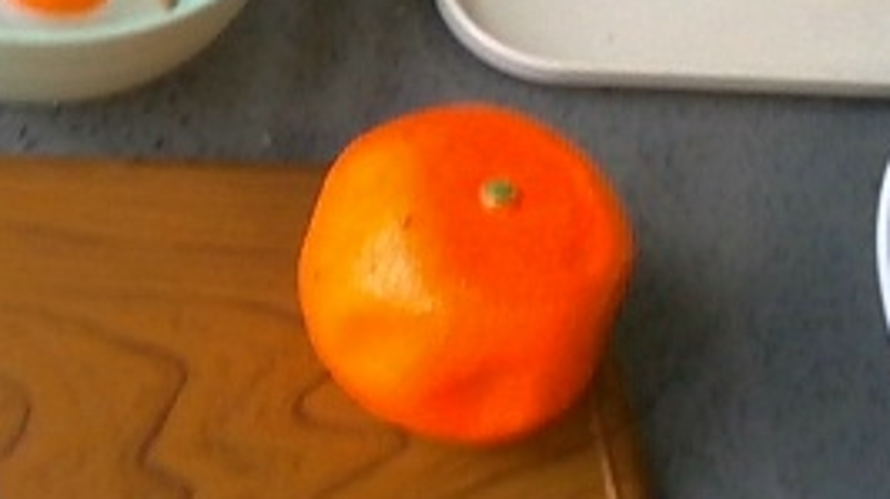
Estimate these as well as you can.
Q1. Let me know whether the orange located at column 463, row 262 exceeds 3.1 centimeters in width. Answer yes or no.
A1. yes

